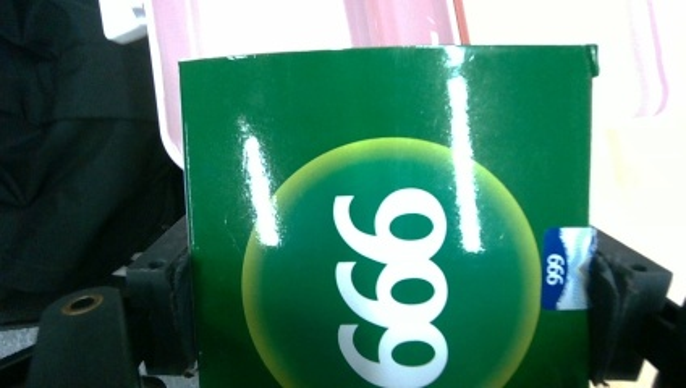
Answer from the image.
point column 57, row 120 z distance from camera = 0.270 m.
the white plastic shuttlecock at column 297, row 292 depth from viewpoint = No white plastic shuttlecock visible.
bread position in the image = No bread in this image.
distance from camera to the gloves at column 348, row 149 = Not in this picture.
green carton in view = Y.
